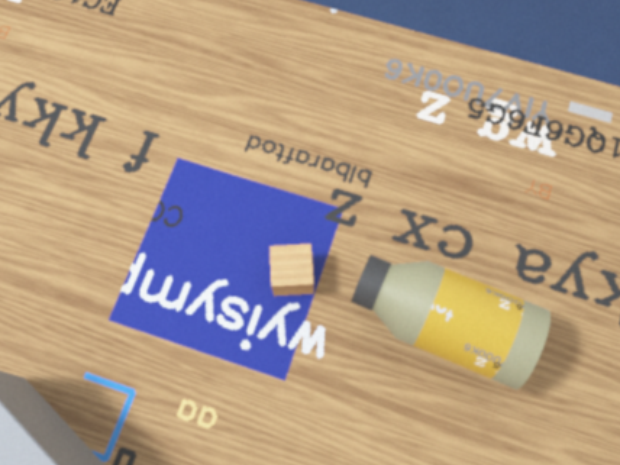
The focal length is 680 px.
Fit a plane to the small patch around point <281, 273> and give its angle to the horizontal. approximately 0 deg
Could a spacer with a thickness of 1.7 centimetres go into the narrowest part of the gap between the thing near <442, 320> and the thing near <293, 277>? yes
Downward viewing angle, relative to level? approximately 71 deg
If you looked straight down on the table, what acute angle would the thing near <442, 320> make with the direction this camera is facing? approximately 65 deg
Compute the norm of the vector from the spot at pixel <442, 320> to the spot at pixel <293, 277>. approximately 8.8 centimetres
